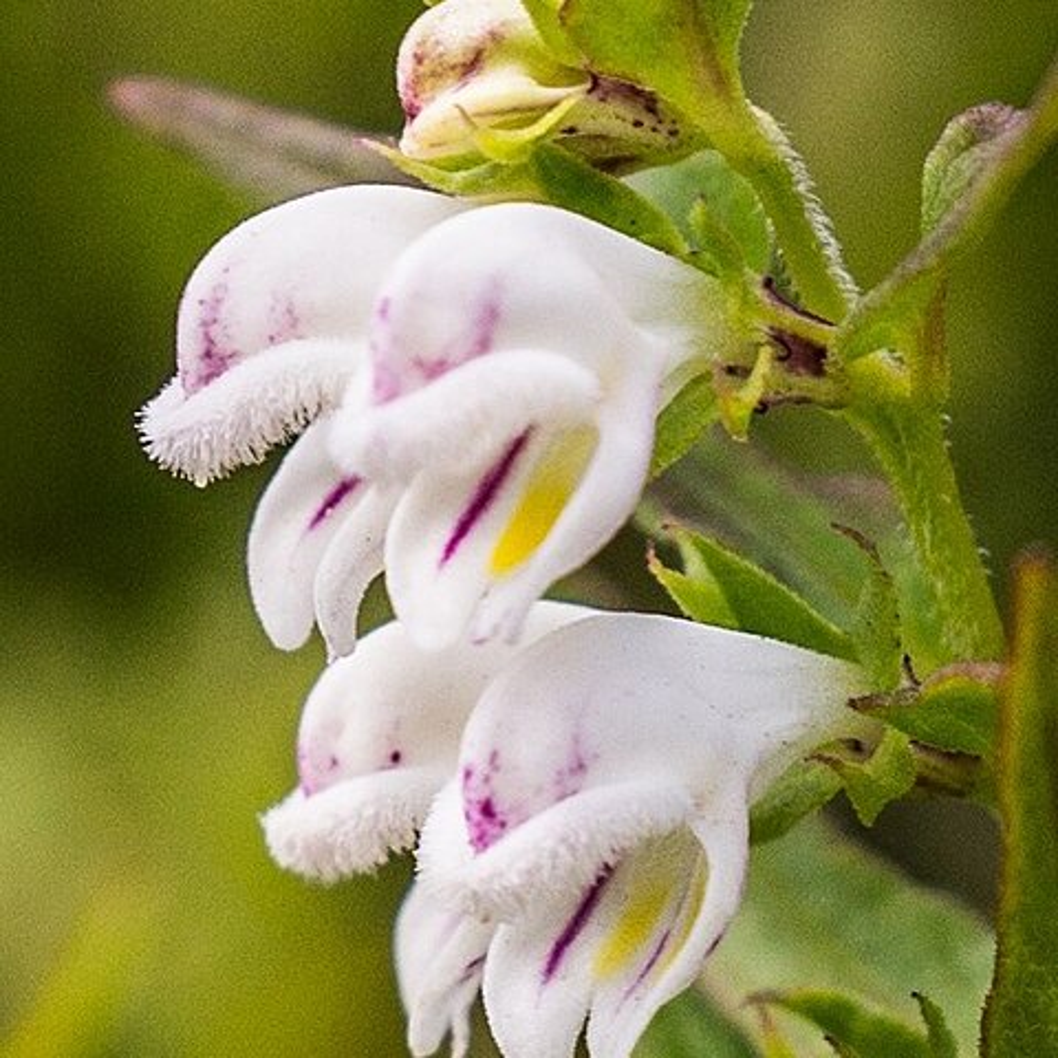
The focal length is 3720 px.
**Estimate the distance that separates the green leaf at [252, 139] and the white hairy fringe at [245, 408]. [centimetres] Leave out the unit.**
4

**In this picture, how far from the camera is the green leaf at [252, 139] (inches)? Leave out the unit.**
5

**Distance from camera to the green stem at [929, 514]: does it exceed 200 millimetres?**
no

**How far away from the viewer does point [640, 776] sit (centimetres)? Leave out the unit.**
9

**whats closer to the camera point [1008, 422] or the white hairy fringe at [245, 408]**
white hairy fringe at [245, 408]

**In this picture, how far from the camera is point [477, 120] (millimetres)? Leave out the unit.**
96

